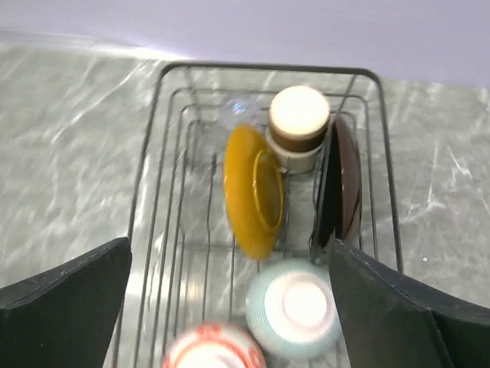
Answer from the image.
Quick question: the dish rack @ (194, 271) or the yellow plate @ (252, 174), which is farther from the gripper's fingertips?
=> The dish rack.
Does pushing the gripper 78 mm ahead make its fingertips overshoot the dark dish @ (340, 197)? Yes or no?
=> No.
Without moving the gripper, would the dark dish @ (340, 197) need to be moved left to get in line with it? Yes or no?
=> Yes.
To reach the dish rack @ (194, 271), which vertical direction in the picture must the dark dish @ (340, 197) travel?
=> Down.
